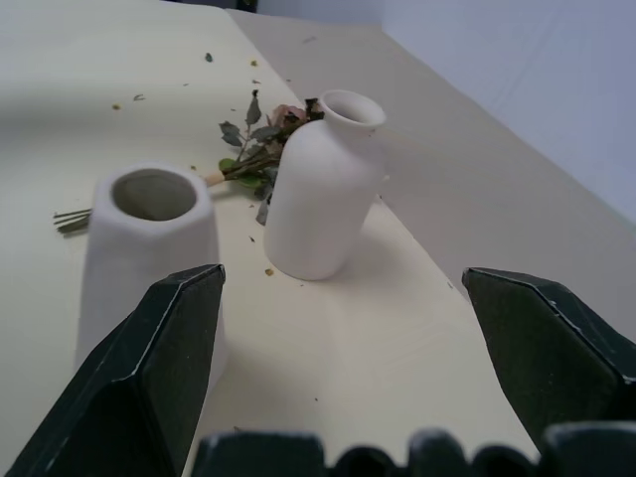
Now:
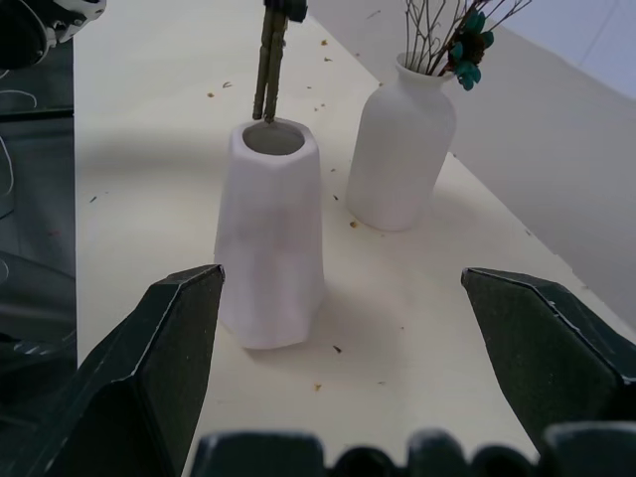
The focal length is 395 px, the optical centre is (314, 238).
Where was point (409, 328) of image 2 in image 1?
[324, 400]
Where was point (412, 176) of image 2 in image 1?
[336, 226]
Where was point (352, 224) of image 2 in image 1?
[267, 271]
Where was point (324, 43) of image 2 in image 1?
[254, 64]
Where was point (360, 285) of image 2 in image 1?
[271, 347]
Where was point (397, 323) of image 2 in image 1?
[310, 394]
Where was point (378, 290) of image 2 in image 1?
[291, 353]
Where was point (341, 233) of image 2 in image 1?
[254, 282]
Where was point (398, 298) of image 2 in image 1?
[314, 363]
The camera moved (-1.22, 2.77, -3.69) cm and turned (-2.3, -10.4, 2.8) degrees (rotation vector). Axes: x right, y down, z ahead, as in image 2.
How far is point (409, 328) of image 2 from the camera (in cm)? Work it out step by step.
Match in image 1: (324, 400)
Lens distortion: small
With the camera's turn undone = (324, 400) rotated by (2.3, 10.4, -2.8) degrees = (404, 383)
Parallax in y = 383 - 328 = 55 px
Pixels from centre = 383 - 238 = 145 px
Depth = (focal length * move down - pixels from centre * move ahead) / parallax = (395 * 2.77 - 145 * (-3.69)) / 55 = (1094.15 - (-535.05)) / 55 = 1629.2 / 55 = 29.6 cm
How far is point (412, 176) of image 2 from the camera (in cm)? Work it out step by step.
Match in image 1: (336, 226)
Lens distortion: small
With the camera's turn undone = (336, 226) rotated by (2.3, 10.4, -2.8) degrees = (409, 207)
Parallax in y = 207 - 176 = 31 px
Pixels from centre = 207 - 238 = -31 px
Depth = (focal length * move down - pixels from centre * move ahead) / parallax = (395 * 2.77 - (-31) * (-3.69)) / 31 = (1094.15 - 114.39) / 31 = 979.76 / 31 = 31.6 cm
